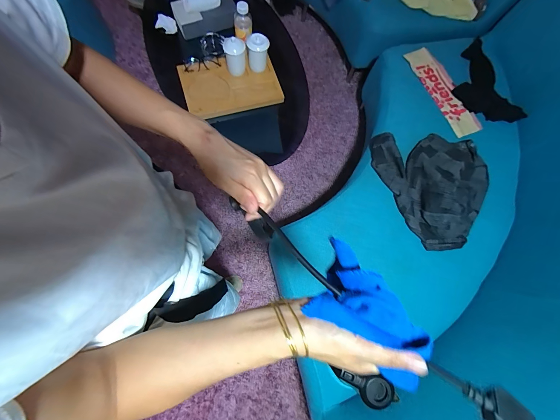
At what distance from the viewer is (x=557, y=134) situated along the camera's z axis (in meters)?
1.104

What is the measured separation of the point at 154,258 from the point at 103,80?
0.741ft

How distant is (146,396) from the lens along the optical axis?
250 millimetres

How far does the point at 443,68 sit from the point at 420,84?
13.8 cm

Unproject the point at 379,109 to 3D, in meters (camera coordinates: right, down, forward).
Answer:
(0.474, -0.481, 1.254)

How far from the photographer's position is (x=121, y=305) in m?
0.236

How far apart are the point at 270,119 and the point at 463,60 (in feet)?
3.176

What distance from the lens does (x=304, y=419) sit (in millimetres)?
1191

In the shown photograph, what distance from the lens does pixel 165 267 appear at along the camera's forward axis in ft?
0.970

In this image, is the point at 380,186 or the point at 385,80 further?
the point at 385,80

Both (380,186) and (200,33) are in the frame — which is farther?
(200,33)

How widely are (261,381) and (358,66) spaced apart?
6.061ft

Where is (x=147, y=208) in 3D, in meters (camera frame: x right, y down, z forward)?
(-0.130, -0.002, 0.258)

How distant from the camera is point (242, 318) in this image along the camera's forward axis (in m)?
0.267

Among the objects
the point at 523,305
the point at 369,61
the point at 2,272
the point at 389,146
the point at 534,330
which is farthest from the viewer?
the point at 369,61

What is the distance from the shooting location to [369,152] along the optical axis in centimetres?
108.7

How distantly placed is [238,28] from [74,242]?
3.867 feet

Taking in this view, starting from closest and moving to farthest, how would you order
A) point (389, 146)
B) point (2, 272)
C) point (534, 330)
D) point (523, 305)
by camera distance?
point (2, 272)
point (534, 330)
point (523, 305)
point (389, 146)

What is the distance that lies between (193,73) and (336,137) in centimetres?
87.2

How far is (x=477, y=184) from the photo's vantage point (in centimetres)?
104.9

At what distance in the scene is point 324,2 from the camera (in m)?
1.553

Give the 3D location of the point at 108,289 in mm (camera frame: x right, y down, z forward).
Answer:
(-132, 61, 201)

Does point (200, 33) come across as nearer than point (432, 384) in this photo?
No
